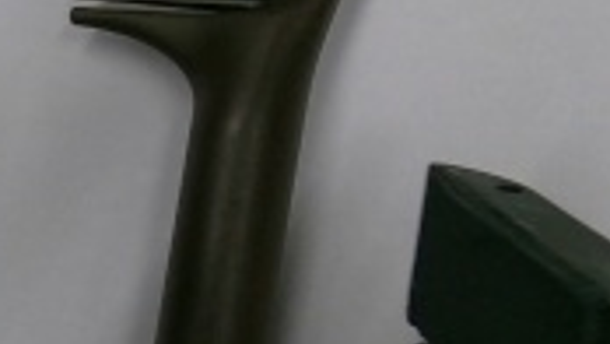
the dark plastic comb seen at (233,229) observed depth (centimetres) = 12.4
3D distance between point (394,36) and the dark plastic comb seen at (233,229) (centimetres) = 4.6
viewer distance to point (566,15) (centimetres) = 14.1
closest between point (422,303) and point (215,205) = point (422,303)
viewer distance to point (40,324) (centimetres) = 13.8
